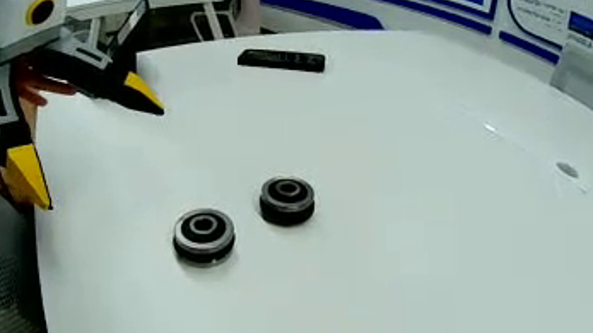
Prompt: Does the small metal wheel seen at 286,195 have a width larger than 0.022 m? (yes/no)
Response: Yes.

